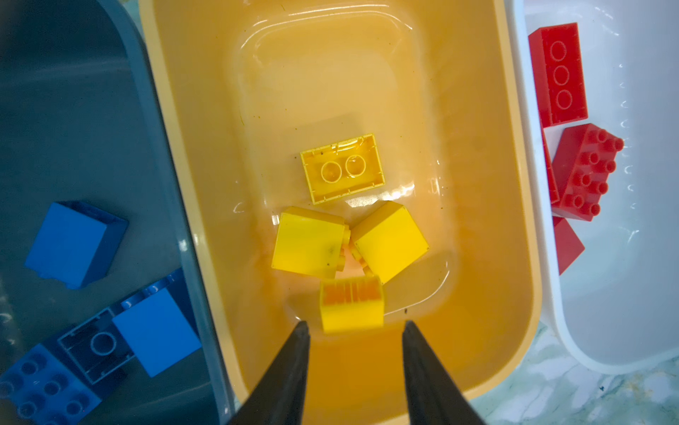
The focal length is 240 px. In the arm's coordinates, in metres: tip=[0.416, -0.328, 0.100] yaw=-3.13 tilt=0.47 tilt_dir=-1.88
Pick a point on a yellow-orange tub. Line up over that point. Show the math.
Yellow-orange tub: at (489, 183)
Spot straight below the gripper: (342, 302)
Offset right in the image ≈ 0.091 m
Offset up in the image ≈ 0.057 m
Image right, in the arm's axes = (cos(yaw), sin(yaw)) = (cos(-3.13), sin(-3.13)) = (-1.000, -0.012)
Image up, in the arm's axes = (-sin(yaw), cos(yaw)) = (0.012, -1.000)
Move = offset right × image right + offset up × image up = 0.091 × (-1.000, -0.012) + 0.057 × (0.012, -1.000) = (-0.090, -0.058) m
New position = tip + move = (0.416, -0.328) + (-0.090, -0.058) = (0.326, -0.386) m
Length of the move = √((-0.090)² + (-0.058)²) = 0.107 m
Already lined up (within 0.02 m)? 0.107 ≥ 0.02, so no
